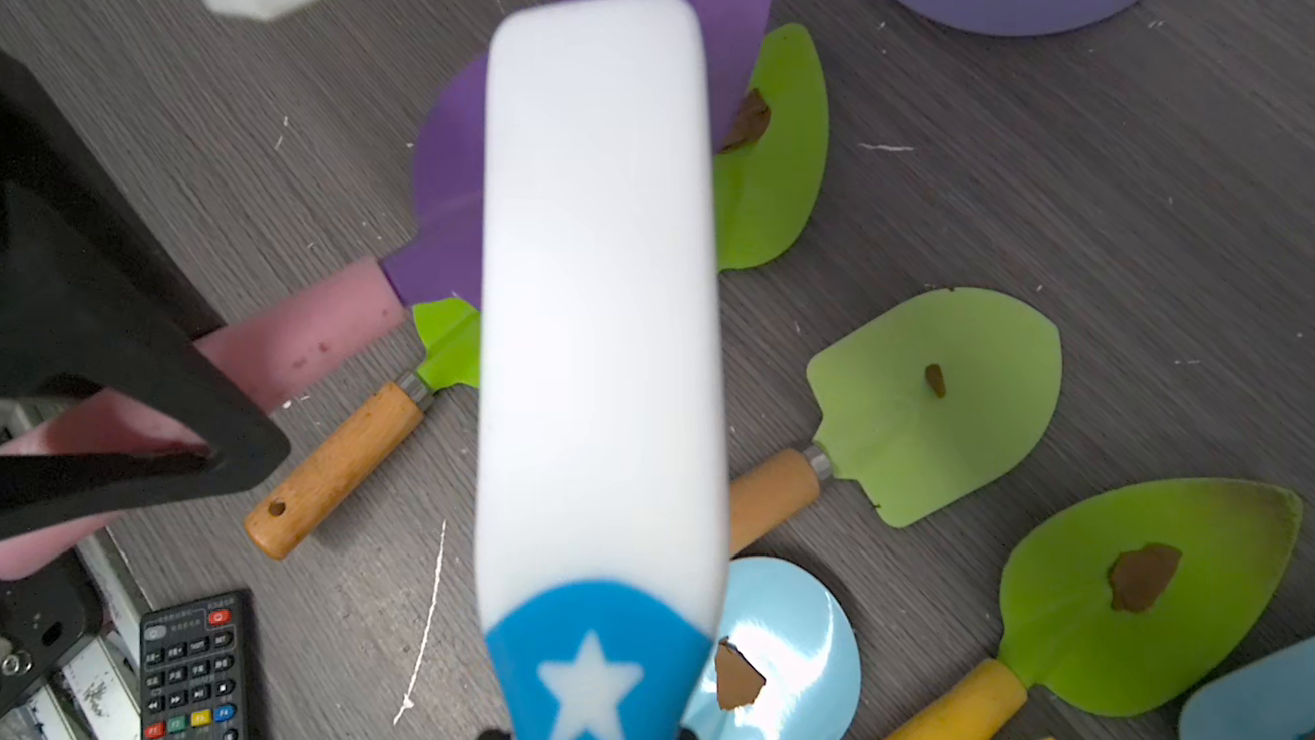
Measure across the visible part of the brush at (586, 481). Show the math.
Actual span ≈ 2.9 cm
Edge pixels: (476, 481), (726, 481)
Span in pixels = 726 - 476 = 250 px
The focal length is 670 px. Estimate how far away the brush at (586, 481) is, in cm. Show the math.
Depth = focal length * actual span / span in pixels = 670 * 2.9 / 250 = 7.8 cm
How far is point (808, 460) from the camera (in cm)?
25.7
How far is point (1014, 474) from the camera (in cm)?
26.1
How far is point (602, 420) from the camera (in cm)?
7.9
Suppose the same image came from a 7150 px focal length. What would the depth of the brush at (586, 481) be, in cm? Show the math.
Depth = focal length * actual span / span in pixels = 7150 * 2.9 / 250 = 82.9 cm
